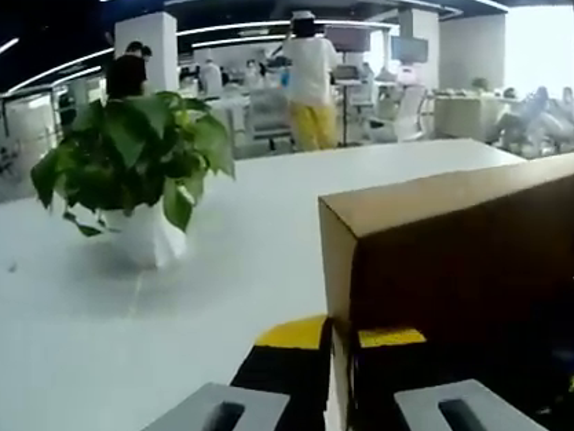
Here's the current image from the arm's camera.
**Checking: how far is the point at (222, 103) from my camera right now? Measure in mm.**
It's about 3142 millimeters away.

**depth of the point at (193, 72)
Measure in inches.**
About 216.9 inches from the camera.

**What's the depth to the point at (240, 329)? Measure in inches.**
That's 14.0 inches.

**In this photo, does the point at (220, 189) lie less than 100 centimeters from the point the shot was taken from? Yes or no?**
yes

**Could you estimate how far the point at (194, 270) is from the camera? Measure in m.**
About 0.473 meters.

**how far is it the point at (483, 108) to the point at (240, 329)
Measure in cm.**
~427.1 centimeters

